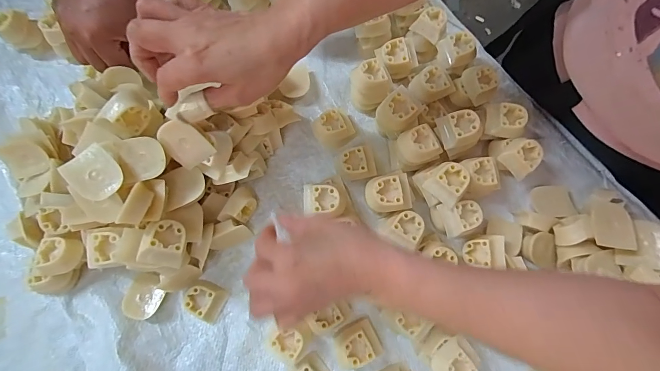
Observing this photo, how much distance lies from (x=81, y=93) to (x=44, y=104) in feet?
0.533

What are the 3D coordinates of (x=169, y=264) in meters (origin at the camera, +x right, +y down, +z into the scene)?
(-0.151, 0.074, 0.318)

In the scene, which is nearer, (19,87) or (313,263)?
(313,263)

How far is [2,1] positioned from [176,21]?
1.392 feet

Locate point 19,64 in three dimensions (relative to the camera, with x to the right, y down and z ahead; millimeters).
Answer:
(-409, -159, 447)

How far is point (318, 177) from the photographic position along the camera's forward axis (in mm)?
414

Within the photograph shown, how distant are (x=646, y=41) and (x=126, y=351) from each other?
503 millimetres

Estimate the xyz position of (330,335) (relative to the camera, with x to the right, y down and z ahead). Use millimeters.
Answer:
(0, 163, 366)

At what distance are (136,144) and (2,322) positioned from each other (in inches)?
10.78

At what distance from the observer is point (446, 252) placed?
0.347 metres

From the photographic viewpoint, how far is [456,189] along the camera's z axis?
346 mm

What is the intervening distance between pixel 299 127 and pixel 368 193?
13.3 cm

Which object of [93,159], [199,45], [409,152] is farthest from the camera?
[409,152]

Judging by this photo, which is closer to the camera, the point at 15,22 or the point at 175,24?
the point at 175,24

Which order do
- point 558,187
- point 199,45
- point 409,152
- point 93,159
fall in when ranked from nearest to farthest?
point 199,45 → point 93,159 → point 409,152 → point 558,187

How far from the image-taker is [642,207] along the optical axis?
39.9cm

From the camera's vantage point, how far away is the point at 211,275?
15.19 inches

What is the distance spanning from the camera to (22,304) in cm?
37.5

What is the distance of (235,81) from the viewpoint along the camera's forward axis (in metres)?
0.257

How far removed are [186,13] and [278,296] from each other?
0.748 ft

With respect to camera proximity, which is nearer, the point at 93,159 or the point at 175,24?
the point at 175,24

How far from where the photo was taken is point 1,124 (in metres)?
0.419

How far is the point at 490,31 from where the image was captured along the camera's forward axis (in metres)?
1.339
